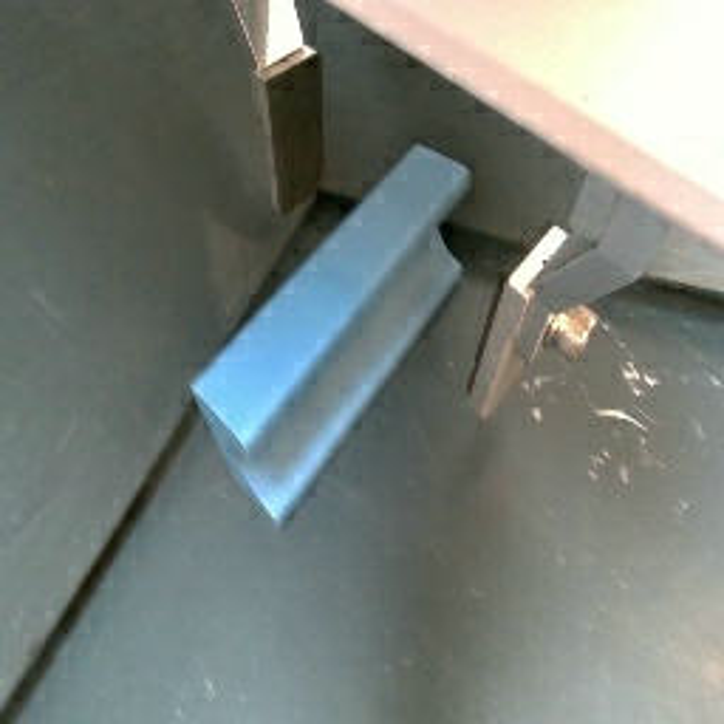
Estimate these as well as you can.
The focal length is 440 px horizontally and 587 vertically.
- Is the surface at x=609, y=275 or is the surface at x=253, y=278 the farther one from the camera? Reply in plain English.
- The surface at x=253, y=278, it's more distant.
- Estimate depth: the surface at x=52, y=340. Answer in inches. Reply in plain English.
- The camera is 5.0 in from the surface at x=52, y=340.
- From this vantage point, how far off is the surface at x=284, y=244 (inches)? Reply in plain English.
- Close to 7.2 in.
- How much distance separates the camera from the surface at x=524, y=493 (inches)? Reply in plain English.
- Around 5.2 in.
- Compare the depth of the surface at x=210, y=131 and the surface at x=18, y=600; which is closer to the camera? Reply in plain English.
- That's the surface at x=18, y=600.
